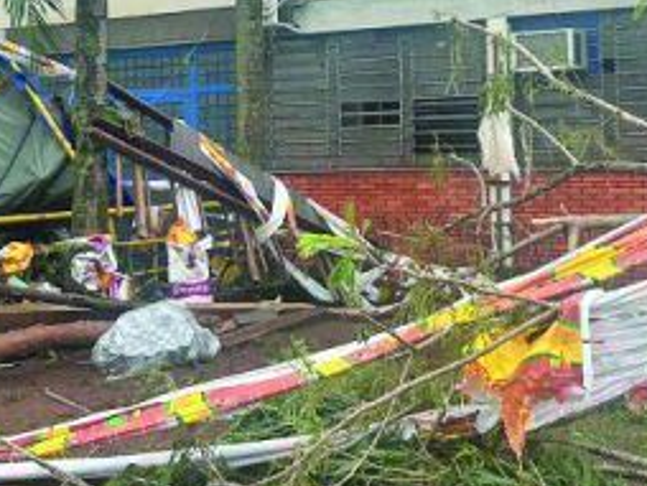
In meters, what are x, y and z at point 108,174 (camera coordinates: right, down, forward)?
(-1.98, -0.63, 10.69)

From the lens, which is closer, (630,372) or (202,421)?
(630,372)

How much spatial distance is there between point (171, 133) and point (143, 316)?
199 cm

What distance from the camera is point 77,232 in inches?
391

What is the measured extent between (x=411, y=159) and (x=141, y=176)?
4.10 meters

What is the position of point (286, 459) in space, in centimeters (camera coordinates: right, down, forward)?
(-16, 90, 497)

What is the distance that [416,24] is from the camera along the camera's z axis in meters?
13.2

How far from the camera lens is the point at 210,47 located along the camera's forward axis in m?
14.9

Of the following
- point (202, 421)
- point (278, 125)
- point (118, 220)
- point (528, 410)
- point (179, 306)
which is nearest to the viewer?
point (528, 410)

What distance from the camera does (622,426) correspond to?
6209 millimetres

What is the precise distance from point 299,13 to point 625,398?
10068 mm

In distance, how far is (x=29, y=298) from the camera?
8.02 meters

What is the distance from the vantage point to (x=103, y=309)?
830cm

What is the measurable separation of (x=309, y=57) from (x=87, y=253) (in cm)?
585

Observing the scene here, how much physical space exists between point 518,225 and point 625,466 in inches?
94.0

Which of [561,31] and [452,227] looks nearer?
[452,227]

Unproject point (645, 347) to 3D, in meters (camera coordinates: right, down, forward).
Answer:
(1.14, 0.37, 4.32)

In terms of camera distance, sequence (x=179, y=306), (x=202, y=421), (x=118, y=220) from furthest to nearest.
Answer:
(x=118, y=220), (x=179, y=306), (x=202, y=421)

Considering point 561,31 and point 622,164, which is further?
point 561,31

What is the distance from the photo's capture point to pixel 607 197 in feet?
40.4

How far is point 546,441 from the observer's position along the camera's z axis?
479 cm

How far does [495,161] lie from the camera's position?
857 centimetres

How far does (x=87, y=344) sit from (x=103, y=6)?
352 centimetres
